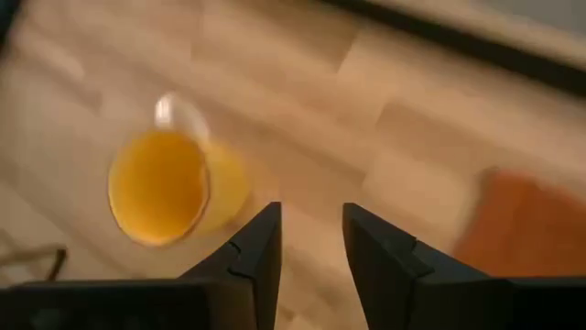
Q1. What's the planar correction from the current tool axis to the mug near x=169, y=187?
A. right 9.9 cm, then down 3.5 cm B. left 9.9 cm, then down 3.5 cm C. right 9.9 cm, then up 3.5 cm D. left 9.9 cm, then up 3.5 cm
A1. B. left 9.9 cm, then down 3.5 cm

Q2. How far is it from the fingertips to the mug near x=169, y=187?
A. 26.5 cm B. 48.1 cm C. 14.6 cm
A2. C. 14.6 cm

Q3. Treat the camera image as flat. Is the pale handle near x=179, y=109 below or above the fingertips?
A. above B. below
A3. A. above

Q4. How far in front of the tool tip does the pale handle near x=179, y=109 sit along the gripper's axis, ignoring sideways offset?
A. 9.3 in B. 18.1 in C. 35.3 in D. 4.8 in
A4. A. 9.3 in

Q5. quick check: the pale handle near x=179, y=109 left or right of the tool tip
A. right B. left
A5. B. left

